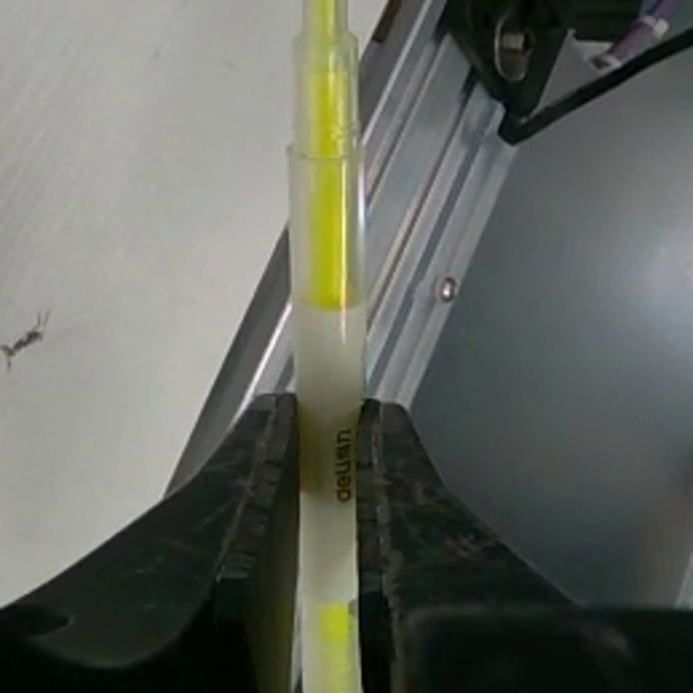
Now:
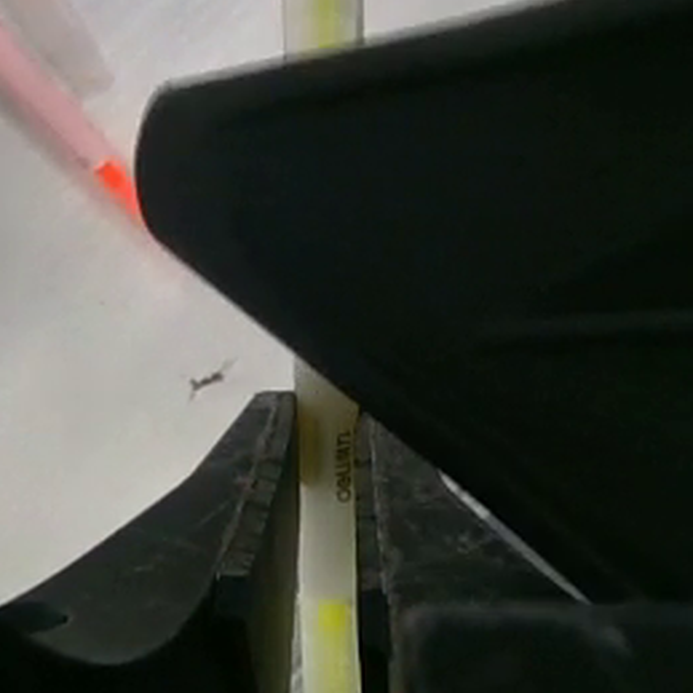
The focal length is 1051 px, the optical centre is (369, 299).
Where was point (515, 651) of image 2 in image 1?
on the gripper
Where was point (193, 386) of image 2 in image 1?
[7, 352]
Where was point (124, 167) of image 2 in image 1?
out of view
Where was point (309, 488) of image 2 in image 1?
moved
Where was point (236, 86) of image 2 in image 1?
moved
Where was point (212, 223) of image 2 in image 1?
moved
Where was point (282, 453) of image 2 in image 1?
on the gripper
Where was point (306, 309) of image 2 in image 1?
moved
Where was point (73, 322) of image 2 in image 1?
out of view
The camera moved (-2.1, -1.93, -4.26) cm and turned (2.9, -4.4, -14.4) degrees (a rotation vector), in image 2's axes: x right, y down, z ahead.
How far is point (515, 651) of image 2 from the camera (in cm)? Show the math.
Match in image 1: it moves with the camera, so can't triangulate
Depth by eye ≈ 3.3 cm
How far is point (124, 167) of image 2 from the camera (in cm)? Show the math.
Match in image 1: out of view, so can't triangulate
Depth by eye ≈ 26.4 cm
